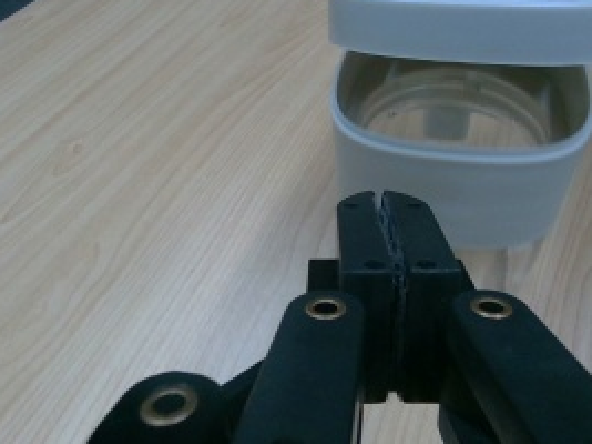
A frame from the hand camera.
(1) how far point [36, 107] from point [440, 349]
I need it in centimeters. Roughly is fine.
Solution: 35 cm
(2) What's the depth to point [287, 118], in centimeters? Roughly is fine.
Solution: 30 cm
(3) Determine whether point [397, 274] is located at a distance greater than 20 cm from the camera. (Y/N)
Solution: N
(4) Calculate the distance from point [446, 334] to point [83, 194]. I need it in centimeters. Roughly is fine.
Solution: 25 cm
